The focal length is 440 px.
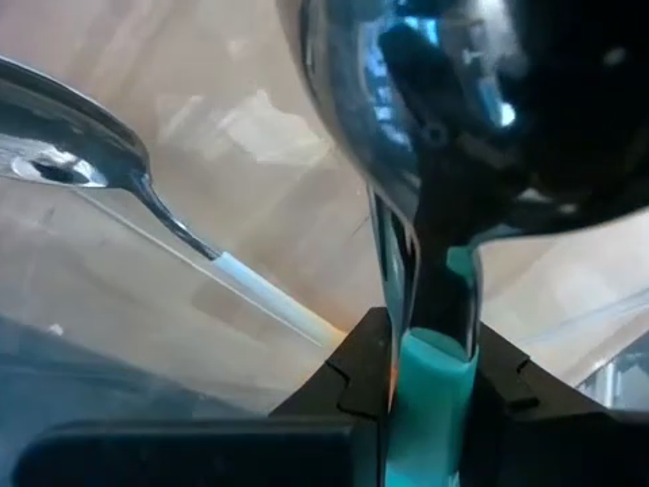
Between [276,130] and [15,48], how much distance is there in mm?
52

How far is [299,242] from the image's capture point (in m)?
0.127

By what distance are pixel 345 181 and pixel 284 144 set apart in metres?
0.020

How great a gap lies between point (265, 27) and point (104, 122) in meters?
0.040

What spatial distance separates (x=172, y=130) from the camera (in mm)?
104

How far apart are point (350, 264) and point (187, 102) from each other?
0.064 meters

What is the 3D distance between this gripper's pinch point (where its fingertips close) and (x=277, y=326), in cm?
5.0

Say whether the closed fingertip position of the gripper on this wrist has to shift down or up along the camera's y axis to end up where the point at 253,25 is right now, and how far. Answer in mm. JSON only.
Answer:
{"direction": "up", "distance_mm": 67}

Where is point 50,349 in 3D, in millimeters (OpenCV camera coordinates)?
(-76, 30, 130)

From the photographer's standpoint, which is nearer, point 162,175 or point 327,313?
point 162,175

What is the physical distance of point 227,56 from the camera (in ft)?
0.322

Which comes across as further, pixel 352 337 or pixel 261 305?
pixel 261 305

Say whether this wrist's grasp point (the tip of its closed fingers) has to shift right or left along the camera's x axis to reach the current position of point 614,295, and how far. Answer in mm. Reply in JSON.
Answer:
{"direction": "right", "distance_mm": 105}

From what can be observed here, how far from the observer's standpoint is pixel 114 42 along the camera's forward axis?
0.093m

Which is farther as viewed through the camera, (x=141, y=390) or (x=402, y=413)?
(x=141, y=390)

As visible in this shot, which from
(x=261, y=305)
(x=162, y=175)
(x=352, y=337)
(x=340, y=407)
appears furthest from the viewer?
(x=261, y=305)

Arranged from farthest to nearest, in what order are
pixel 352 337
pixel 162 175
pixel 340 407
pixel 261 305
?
pixel 261 305, pixel 162 175, pixel 352 337, pixel 340 407

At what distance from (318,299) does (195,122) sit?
64 mm

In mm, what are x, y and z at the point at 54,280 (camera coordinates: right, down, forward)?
(-68, 10, 118)

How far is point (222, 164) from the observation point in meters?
0.110

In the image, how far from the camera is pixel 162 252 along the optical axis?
4.72 inches

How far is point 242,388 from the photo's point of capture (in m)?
0.152

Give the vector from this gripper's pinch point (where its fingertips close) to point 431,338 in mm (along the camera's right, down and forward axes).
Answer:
(-3, -4, -35)

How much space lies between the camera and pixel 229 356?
0.144m

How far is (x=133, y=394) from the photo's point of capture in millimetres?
145

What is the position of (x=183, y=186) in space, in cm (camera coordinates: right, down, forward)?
(-3.4, -1.4, 11.1)
